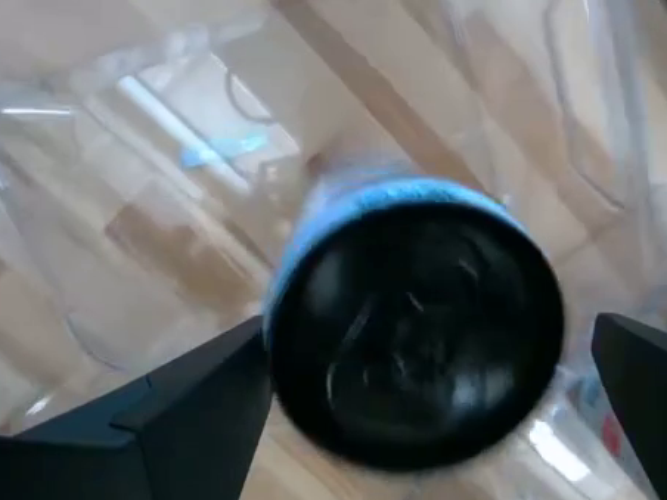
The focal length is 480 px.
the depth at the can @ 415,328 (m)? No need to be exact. about 0.09 metres
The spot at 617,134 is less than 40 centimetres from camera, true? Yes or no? yes
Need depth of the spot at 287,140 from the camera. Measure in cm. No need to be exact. about 23 centimetres
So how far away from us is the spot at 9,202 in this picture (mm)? about 244 millimetres
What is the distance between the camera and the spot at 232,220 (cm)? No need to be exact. about 24 centimetres
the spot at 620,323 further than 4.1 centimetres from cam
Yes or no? yes
